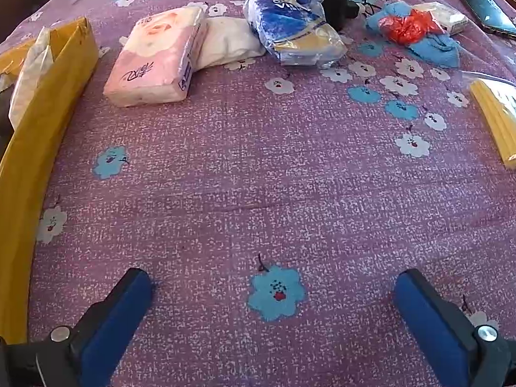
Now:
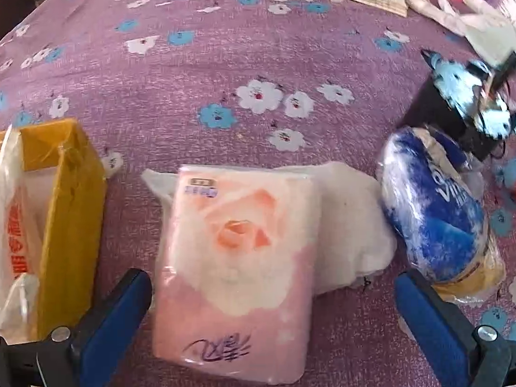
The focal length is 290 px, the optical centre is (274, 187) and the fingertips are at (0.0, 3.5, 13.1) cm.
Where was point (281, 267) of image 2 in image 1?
[174, 33]
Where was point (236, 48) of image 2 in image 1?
out of view
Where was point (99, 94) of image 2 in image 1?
[99, 26]
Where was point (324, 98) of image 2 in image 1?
[233, 5]
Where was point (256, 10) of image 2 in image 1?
out of view
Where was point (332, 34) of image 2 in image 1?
out of view
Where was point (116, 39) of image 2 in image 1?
[110, 3]
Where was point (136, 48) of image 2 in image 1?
[123, 3]
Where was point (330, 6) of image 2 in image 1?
out of view
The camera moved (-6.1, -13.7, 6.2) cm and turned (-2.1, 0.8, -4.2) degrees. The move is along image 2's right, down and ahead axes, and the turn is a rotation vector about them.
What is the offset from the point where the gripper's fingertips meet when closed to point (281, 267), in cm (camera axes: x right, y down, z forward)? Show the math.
Match in image 1: (174, 33)
Lens distortion: too large to triangulate
Estimated depth ≈ 9.4 cm
Right of the camera = (x - centre x) · depth / focal length = (281 - 274) · 9.4 / 290 = 0.2 cm
Down from the camera = (y - centre y) · depth / focal length = (267 - 187) · 9.4 / 290 = 2.6 cm
From the fingertips = (right, down, depth) - fingertips = (0.2, 2.6, 9.4) - (0.0, 3.5, 13.1) = (0.2, -0.9, -3.7) cm
Between the fingers? maybe
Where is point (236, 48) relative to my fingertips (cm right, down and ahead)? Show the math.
Match in image 1: out of view, so can't triangulate
Estimated depth ≈ 20.7 cm
Right of the camera ≈ -3.0 cm
Down from the camera ≈ -10.9 cm
From the fingertips = (right, down, depth) - fingertips = (-3.0, -10.9, 20.7) - (0.0, 3.5, 13.1) = (-3.0, -14.4, 7.6) cm
Between the fingers? no
